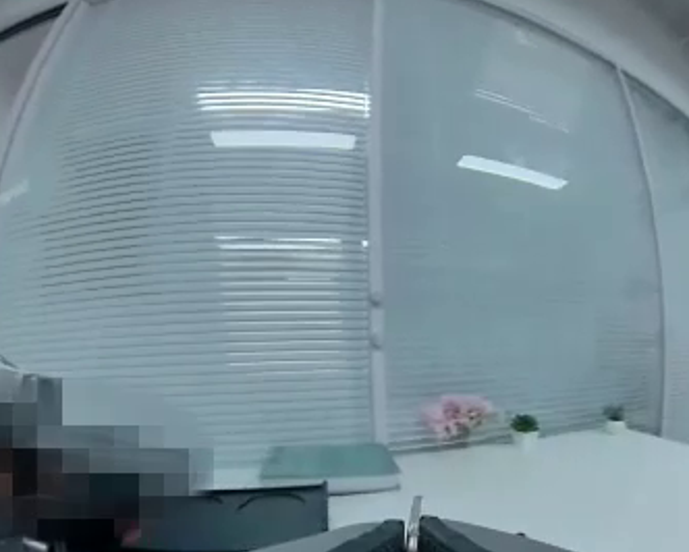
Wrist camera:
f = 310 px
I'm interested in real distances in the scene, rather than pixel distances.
measured distance the spot at pixel [324, 235] to the spot at pixel [364, 312]:
8.1 inches
distance between the spot at pixel [503, 84] and the spot at pixel [133, 387]:
55.9 inches
sensor-to-spot at pixel [364, 312] distance:
29.0 inches
the spot at pixel [503, 84] distance from lens:
39.2 inches
the spot at pixel [281, 322] camera range:
28.3 inches
